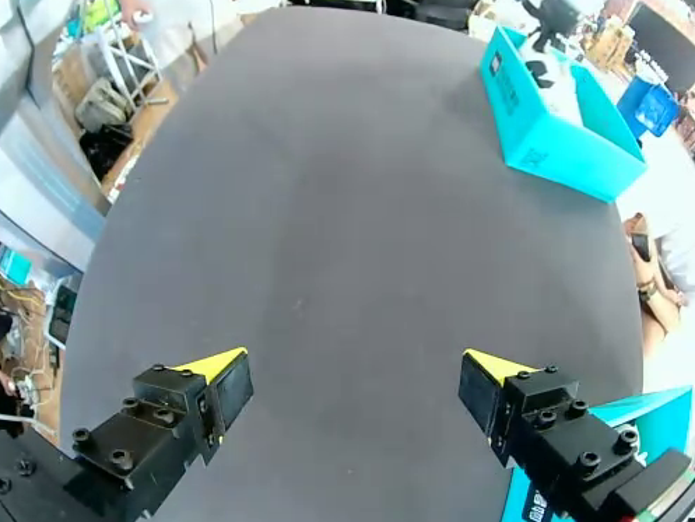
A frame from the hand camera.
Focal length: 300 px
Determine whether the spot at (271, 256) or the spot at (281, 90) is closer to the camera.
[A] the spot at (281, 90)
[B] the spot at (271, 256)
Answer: B
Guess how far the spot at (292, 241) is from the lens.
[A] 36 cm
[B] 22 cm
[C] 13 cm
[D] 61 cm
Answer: A
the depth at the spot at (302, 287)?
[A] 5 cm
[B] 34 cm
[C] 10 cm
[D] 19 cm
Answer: B
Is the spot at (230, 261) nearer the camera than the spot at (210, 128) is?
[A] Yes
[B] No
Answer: A
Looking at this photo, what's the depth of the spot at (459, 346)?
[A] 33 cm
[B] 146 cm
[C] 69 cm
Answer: A
